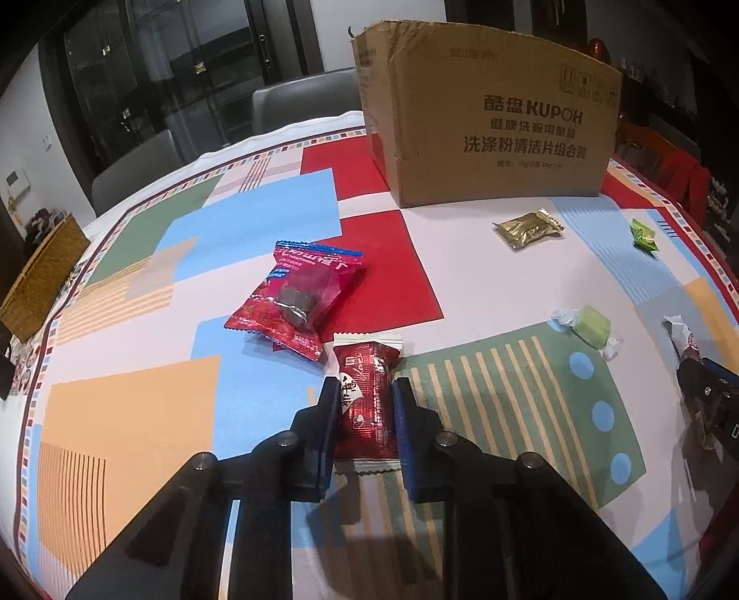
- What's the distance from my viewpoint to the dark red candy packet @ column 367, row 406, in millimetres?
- 110 mm.
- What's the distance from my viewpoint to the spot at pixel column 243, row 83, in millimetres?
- 2186 mm.
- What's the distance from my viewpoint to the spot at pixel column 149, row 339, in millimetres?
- 174 mm.
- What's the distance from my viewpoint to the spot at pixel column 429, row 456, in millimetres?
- 74 mm.
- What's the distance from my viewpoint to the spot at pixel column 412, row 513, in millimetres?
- 95 mm.
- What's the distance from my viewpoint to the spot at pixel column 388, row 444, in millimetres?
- 104 mm.
